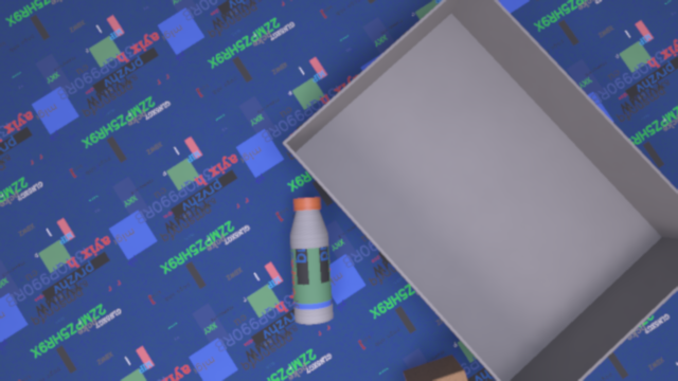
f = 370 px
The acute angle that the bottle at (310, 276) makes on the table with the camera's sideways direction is 86 deg.
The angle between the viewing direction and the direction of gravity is 3 deg.
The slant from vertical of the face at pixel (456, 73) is 90 deg.
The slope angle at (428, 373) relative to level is 90 deg.
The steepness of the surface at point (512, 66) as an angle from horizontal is 90 deg.
